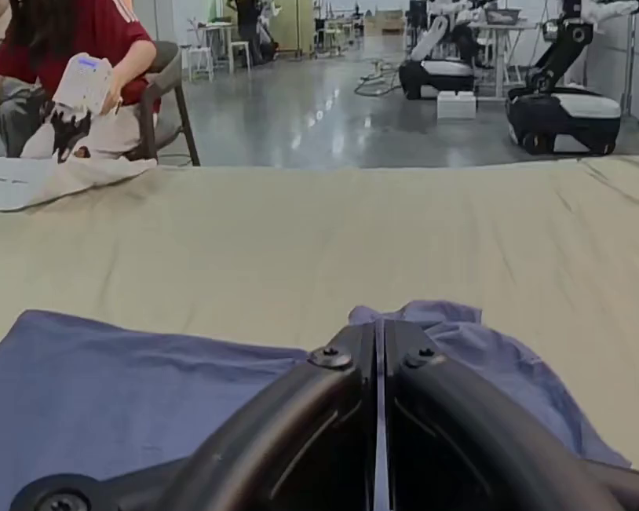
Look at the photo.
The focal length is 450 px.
The depth of pixel x=267, y=195 is 89.9 cm.
Of pixel x=290, y=20 and pixel x=104, y=384, the more distant from the viewpoint is pixel x=290, y=20.
From the look of it, pixel x=206, y=223 is 79.7 cm from the camera.
